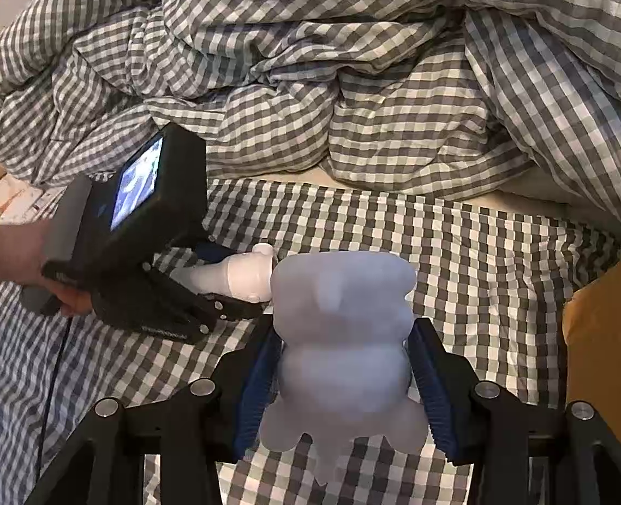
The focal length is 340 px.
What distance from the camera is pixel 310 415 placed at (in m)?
0.10

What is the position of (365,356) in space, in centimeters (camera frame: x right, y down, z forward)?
(1.6, 3.1, 9.6)

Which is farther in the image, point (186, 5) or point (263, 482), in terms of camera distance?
point (186, 5)

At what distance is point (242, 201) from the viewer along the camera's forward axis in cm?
37.2

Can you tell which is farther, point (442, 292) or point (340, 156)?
point (340, 156)

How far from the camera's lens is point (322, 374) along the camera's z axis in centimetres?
9.3

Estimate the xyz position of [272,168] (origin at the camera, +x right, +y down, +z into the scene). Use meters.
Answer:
(-0.045, -0.097, 0.385)

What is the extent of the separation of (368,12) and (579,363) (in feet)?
1.04

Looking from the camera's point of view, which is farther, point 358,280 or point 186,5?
point 186,5

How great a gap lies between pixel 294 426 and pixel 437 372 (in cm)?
5.3

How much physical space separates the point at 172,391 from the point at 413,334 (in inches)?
8.73

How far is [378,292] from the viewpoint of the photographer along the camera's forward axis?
10.2 cm

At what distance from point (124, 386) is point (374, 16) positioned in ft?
1.26

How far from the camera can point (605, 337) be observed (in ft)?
0.44

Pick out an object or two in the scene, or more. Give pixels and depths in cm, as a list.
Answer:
- crumpled checked duvet (372, 61): 26.0 cm
- white bear-shaped soft toy (345, 340): 9.7 cm

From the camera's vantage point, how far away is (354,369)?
0.09 meters

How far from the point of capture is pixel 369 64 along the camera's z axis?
271 millimetres

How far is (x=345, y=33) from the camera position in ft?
0.82
